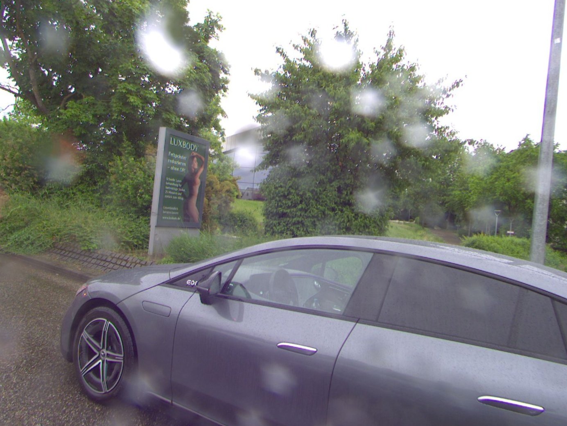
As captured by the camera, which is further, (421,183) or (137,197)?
(137,197)

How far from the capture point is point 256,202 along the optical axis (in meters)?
50.9

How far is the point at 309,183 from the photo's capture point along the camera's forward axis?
7.40 metres

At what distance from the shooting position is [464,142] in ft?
24.1

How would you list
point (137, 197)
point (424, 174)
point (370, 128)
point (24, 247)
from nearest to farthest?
1. point (370, 128)
2. point (424, 174)
3. point (24, 247)
4. point (137, 197)

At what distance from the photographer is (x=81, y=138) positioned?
422 inches

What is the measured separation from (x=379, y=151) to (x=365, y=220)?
1.49 meters

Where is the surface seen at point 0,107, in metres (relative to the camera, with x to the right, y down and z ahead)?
(-10.06, -3.60, 13.89)

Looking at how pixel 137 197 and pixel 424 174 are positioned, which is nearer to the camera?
pixel 424 174

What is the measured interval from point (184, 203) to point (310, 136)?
340 centimetres

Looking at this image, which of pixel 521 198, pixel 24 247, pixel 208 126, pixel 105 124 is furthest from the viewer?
pixel 521 198

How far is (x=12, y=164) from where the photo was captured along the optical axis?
434 inches

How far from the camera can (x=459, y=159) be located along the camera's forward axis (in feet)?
24.4

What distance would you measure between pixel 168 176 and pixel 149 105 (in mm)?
2837

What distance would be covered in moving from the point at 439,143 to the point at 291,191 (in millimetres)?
2724

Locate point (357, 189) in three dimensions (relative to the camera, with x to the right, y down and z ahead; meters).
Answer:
(1.52, -0.46, 8.39)

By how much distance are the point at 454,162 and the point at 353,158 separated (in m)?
2.04

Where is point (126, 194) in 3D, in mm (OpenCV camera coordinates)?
(-3782, -443, 9581)

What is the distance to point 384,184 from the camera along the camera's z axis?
7.89 meters

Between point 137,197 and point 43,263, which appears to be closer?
point 43,263

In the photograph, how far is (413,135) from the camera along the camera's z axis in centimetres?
692

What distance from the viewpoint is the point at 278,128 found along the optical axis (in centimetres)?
747

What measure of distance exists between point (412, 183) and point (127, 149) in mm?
6894
